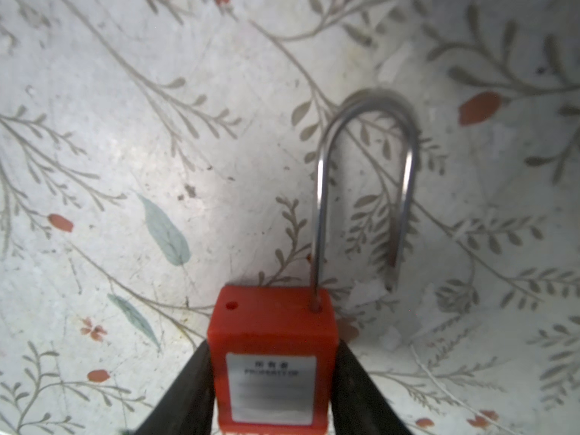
Q: Which lies at the greater depth: the unlatched padlock at (273, 325) or pixel (103, 409)? Tell me briefly.
A: Of the two, the unlatched padlock at (273, 325) and pixel (103, 409), the farther is pixel (103, 409).
Q: distance from the unlatched padlock at (273, 325) to pixel (142, 205) (mm)? Tell me briefly.
A: Going straight from the unlatched padlock at (273, 325) to pixel (142, 205) covers 54 mm.
Q: What distance separates pixel (270, 314) from the camera (mm)? Tell me briefly.
A: Pixel (270, 314) has a depth from the camera of 81 mm.
Q: Say the depth of pixel (150, 63). Report lengths in mm. Tell me briefly.
A: Pixel (150, 63) is at a depth of 64 mm.
Q: Compute the depth of pixel (142, 205) in camera coordinates. Report lengths in mm. Tell me briefly.
A: Measured from the camera, pixel (142, 205) is 79 mm away.
Q: how far pixel (359, 421) from pixel (270, 314)
Report lengths in mm. Tell me briefly.
A: As the crow flies, pixel (359, 421) to pixel (270, 314) is 36 mm.
